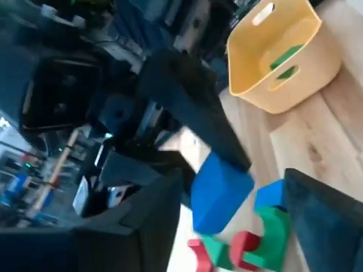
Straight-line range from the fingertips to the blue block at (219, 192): 1 centimeter.
